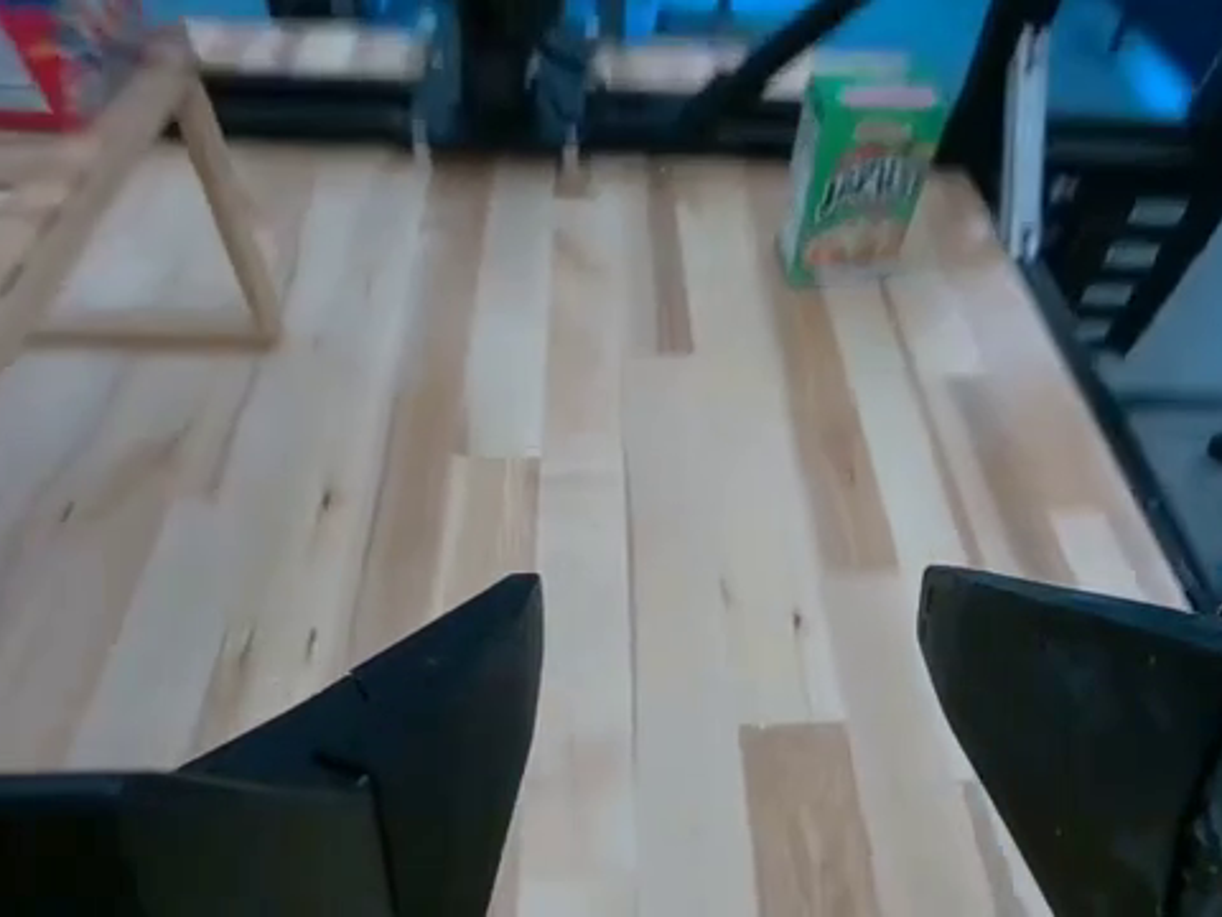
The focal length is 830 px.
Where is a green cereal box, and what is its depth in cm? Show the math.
Pixel: (869, 118)
Endpoints: (840, 275), (881, 80)
Apparent span = sqrt((881 - 840)**2 + (275 - 80)**2) = 199 px
Real span ~ 12.0 cm
Distance = focal length * real span / apparent span = 830 * 12.0 / 199 = 50.1 cm
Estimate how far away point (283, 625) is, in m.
0.36
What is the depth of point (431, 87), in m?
0.61
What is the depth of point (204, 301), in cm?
48.4
